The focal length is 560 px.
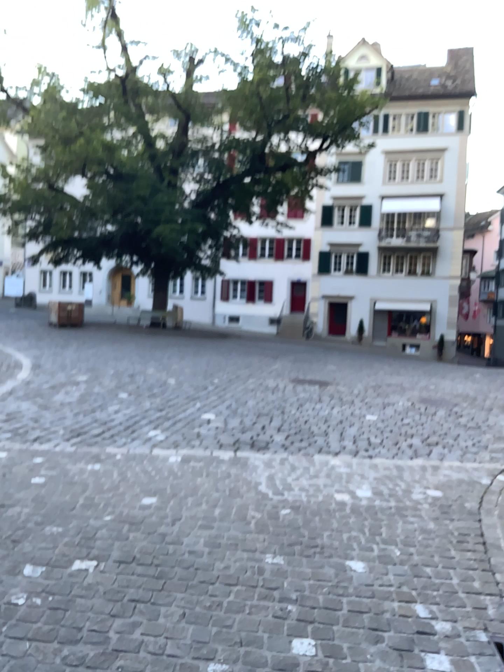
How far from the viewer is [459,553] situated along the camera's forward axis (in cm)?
318

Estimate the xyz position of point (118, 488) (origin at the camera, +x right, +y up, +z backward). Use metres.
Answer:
(-0.90, -1.08, -3.82)

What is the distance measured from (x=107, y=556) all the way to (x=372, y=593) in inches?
51.8

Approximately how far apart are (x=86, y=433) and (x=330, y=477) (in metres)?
2.12

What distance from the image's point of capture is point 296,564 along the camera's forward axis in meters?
2.92

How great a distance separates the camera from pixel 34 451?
4.32 m

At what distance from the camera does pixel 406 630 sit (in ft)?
7.92

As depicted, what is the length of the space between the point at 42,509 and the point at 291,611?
1690mm

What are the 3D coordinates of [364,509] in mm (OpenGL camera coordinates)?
(760, -1204, -3770)

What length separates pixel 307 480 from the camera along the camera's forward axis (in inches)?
169

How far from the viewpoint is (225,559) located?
9.57 feet

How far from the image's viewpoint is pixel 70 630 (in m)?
2.22

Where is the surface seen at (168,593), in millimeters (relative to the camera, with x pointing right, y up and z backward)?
(-373, -1189, -2541)

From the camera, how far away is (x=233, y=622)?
235cm

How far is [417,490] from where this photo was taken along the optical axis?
4152 millimetres
